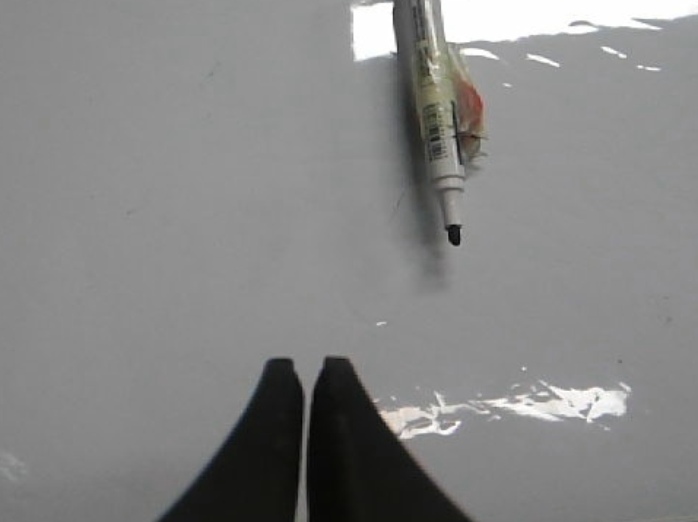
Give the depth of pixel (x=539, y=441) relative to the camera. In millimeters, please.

279 mm

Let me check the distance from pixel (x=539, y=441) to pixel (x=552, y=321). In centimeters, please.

4.5 cm

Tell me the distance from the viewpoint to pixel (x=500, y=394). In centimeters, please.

28.3 cm

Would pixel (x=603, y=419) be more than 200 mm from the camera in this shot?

yes

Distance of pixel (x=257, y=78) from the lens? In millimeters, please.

316 mm

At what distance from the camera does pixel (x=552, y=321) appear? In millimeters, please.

290 mm

